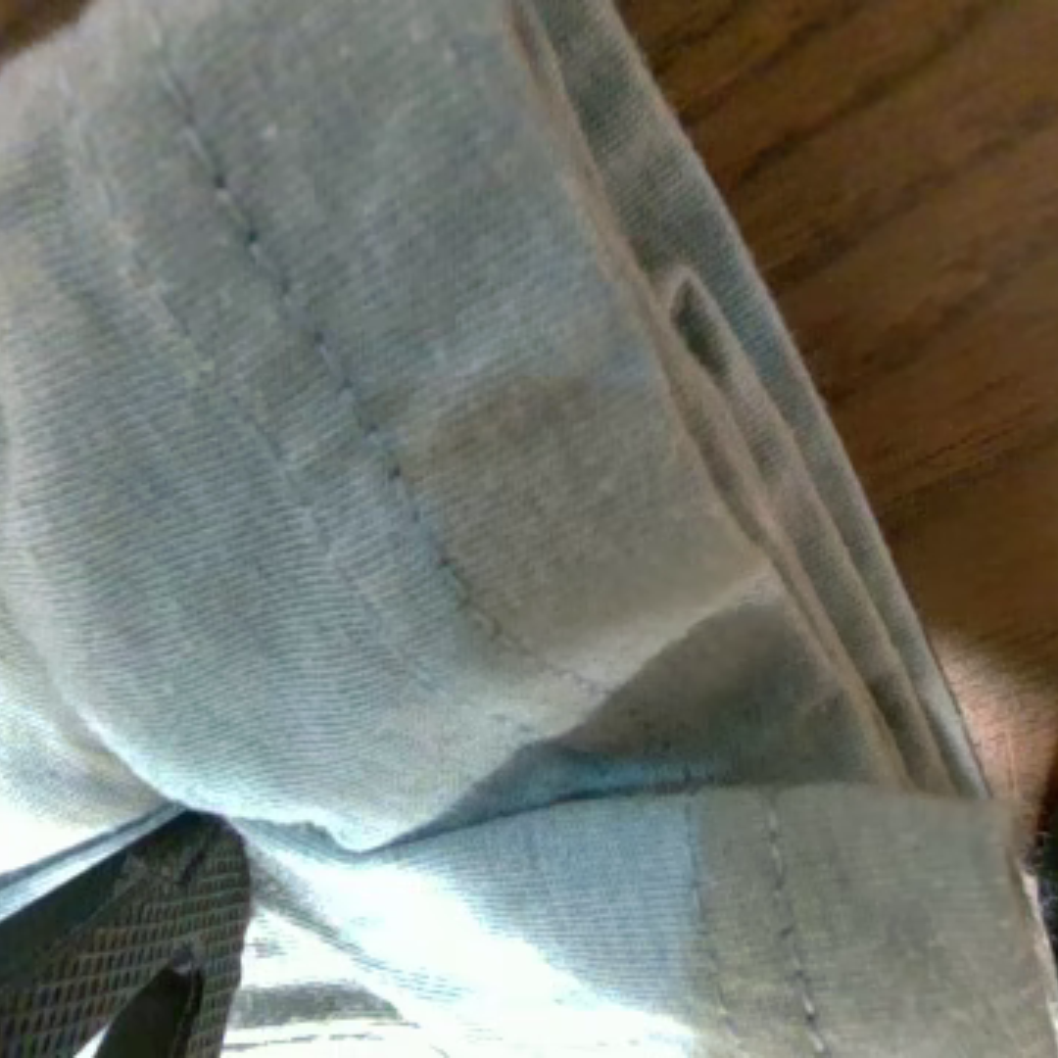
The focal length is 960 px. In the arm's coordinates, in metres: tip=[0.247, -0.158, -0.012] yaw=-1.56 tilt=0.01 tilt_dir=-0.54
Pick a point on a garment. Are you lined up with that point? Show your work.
Garment: pixel (286, 504)
Spot straight below the gripper: (633, 875)
Gap right in the picture ≈ -0.026 m
Gap up in the picture ≈ 0.043 m
Picture right, in the arm's axes = (cos(yaw), sin(yaw)) = (cos(-1.56), sin(-1.56)) = (0.011, -1.000)
Picture up, in the arm's axes = (-sin(yaw), cos(yaw)) = (1.000, 0.011)
Move = gap right × picture right + gap up × picture up = -0.026 × (0.011, -1.000) + 0.043 × (1.000, 0.011) = (0.043, 0.026) m
New position = tip + move = (0.247, -0.158) + (0.043, 0.026) = (0.290, -0.132) m
Distance to move = √(0.043² + 0.026²) = 0.050 m
Lined up (within 0.02 m)? 0.050 ≥ 0.02, so no
